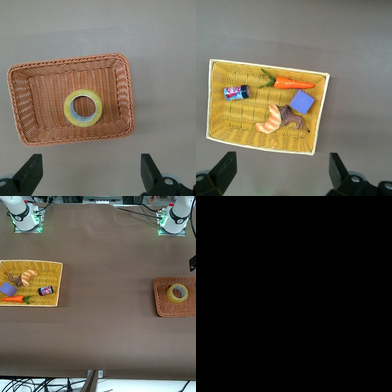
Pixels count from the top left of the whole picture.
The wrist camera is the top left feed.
Determine the physical width of the tape at column 67, row 109. (in centimeters) Round it. Number only.
Answer: 11
Guess the length of the basket at column 71, row 61. (in centimeters) Round it. Number only.
Answer: 34
What would you say the width of the basket at column 71, row 61 is? (in centimeters) Round it. Number only.
Answer: 24
Can you tell how far the tape at column 67, row 109 is from the camera? (in centimeters) Round it. Number only.
Answer: 48
